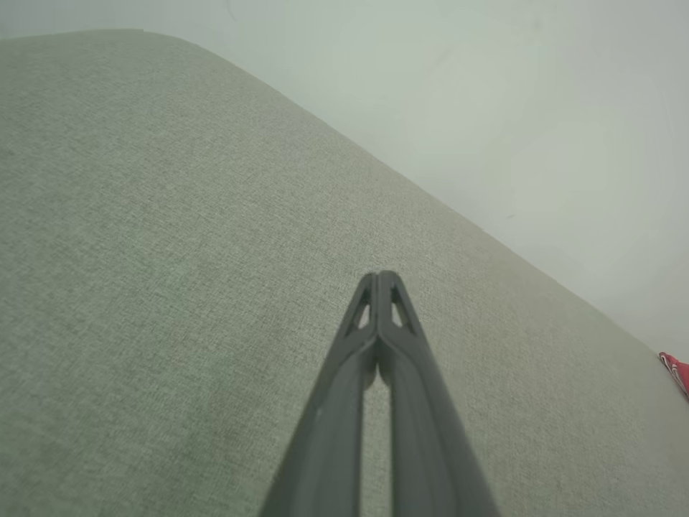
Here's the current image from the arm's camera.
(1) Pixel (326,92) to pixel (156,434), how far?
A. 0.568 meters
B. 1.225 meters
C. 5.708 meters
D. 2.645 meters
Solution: A
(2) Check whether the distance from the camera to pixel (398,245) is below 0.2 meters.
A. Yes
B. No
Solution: B
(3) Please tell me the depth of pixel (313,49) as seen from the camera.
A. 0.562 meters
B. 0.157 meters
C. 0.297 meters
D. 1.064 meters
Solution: A
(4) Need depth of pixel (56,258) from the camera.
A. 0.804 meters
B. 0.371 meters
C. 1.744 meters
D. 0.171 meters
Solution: D
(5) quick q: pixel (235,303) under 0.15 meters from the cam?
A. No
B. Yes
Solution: A
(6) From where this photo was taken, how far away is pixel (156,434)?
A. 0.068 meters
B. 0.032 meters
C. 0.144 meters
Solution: C
